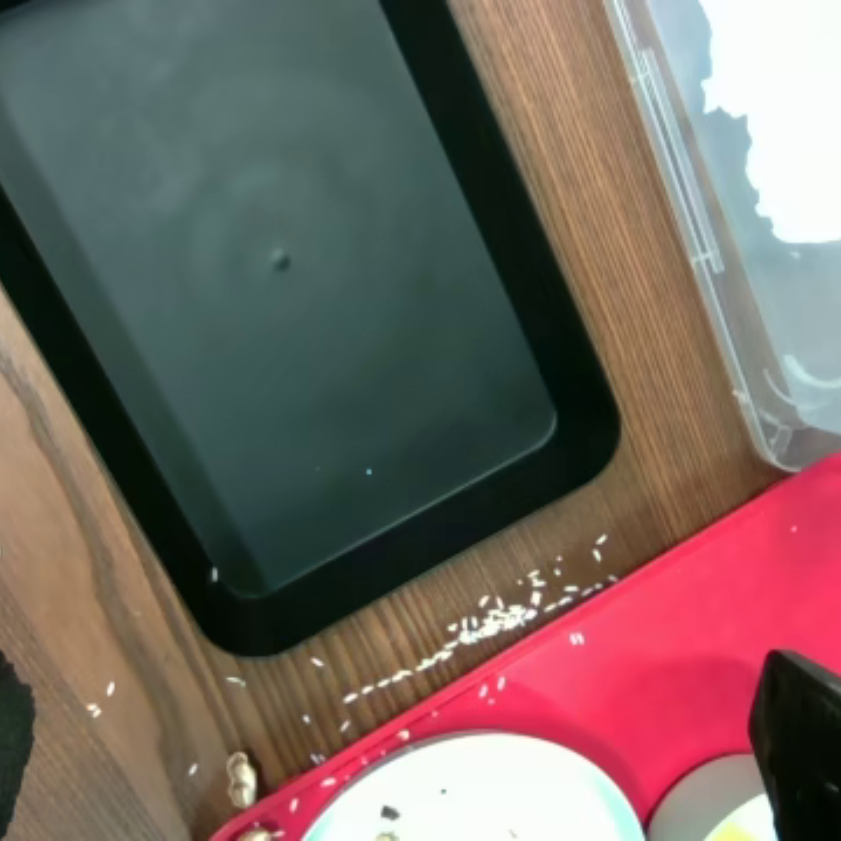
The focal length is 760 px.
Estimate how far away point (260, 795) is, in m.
0.34
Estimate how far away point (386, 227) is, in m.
0.32
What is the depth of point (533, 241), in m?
0.33
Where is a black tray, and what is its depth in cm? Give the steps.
Pixel: (227, 164)
Edges: (38, 346), (485, 97)
Span in the image = sqrt((485 - 38)**2 + (346 - 97)**2) = 512 px
Physical span ~ 20.8 cm
Depth = focal length * physical span / span in the image = 760 * 20.8 / 512 = 30.9 cm
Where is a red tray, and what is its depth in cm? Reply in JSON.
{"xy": [818, 575], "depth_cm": 38.7}
